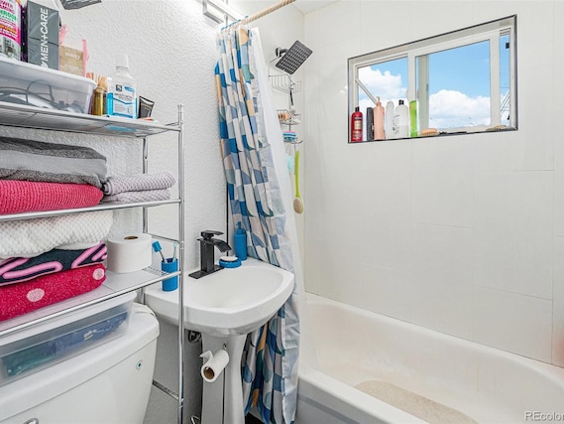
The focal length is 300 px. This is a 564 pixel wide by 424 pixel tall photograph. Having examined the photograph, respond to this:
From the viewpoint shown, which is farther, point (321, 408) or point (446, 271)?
point (446, 271)

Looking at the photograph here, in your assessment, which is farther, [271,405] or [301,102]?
[301,102]

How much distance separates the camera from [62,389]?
26.4 inches

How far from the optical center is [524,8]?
4.67 feet

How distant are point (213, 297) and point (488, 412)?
144cm

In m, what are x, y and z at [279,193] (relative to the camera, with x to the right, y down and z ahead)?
(-0.02, -0.08, 1.31)

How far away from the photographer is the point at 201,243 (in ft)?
4.32

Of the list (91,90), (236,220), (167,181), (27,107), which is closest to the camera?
(27,107)

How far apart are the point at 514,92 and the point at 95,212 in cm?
185

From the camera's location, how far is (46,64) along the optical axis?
2.15ft

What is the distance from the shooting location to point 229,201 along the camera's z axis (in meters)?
1.55

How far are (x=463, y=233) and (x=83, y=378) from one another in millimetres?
1723

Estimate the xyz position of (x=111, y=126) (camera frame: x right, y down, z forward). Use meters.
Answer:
(-0.50, -0.25, 0.85)

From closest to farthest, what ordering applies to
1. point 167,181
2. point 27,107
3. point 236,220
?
point 27,107
point 167,181
point 236,220

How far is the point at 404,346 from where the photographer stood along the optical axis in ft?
5.86

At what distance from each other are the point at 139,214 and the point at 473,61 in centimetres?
187

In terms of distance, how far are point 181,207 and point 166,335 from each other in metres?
0.67

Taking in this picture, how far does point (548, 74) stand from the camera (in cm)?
139

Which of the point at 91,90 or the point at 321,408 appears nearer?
the point at 91,90

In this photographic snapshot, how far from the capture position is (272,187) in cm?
132

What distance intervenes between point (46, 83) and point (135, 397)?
85 cm

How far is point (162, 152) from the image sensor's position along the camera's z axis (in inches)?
47.3

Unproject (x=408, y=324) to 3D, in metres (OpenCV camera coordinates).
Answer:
(0.75, 0.66, 1.81)
